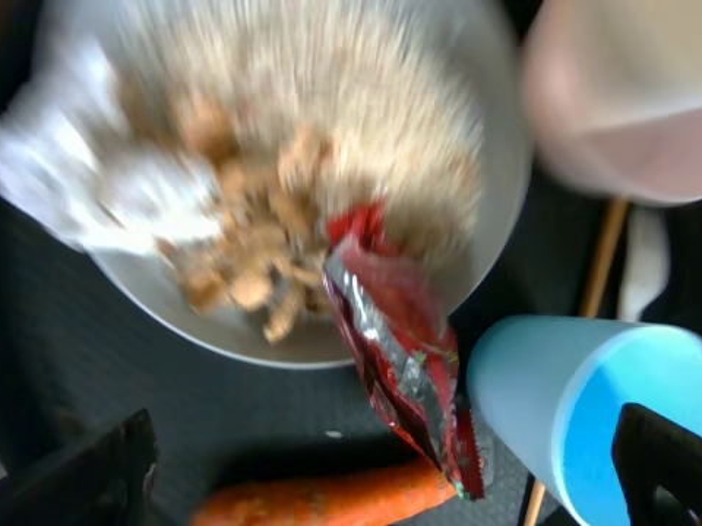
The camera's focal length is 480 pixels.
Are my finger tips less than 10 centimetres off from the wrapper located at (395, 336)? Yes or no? yes
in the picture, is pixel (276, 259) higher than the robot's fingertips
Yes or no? yes
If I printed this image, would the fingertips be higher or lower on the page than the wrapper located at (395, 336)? lower
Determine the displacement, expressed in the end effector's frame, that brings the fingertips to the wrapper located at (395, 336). 0.3 centimetres to the right, 2.0 centimetres down, 6.2 centimetres forward
